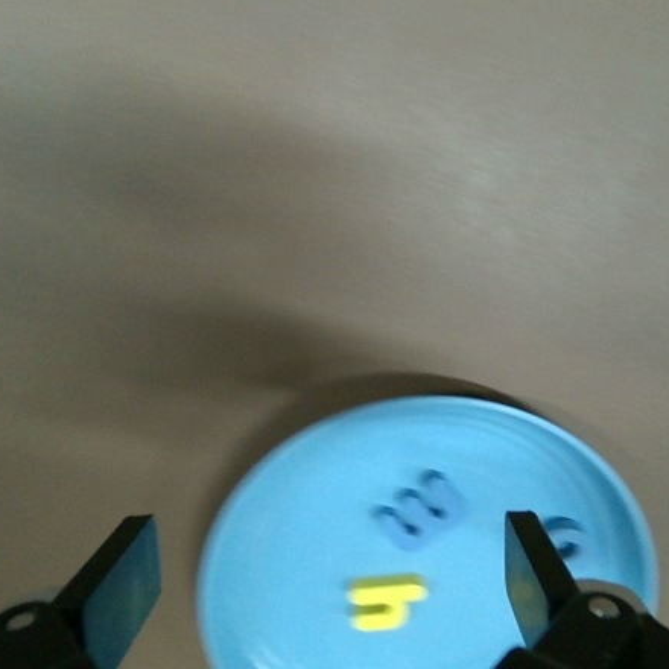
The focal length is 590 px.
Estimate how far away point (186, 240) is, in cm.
24.0
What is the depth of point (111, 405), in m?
0.254
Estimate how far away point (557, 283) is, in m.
0.249
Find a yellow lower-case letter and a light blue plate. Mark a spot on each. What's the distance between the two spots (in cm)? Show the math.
Yellow lower-case letter: at (383, 604), depth ~ 26.9 cm
Light blue plate: at (291, 549), depth ~ 26.3 cm
Difference across the image ~ 5.0 cm
Depth difference = 26.9 - 26.3 = 0.6 cm
Distance = sqrt(difference across the image**2 + depth difference**2) = sqrt(5.0**2 + 0.6**2) = 5.0 cm
